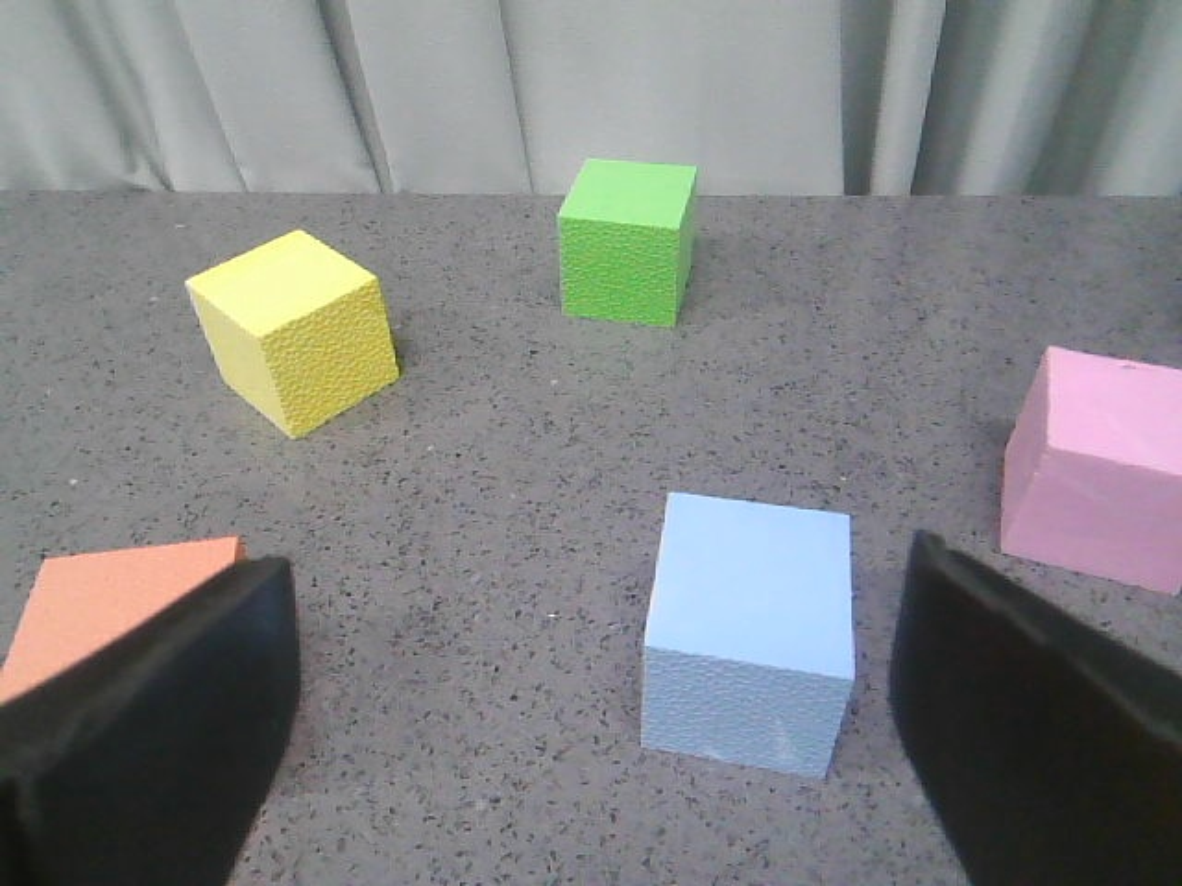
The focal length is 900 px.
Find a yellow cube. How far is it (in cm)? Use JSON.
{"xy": [296, 329], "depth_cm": 38.8}
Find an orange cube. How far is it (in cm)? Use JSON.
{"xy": [113, 600], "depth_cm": 27.5}
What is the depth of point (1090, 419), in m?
0.327
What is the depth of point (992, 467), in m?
0.392
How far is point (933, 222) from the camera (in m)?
0.543
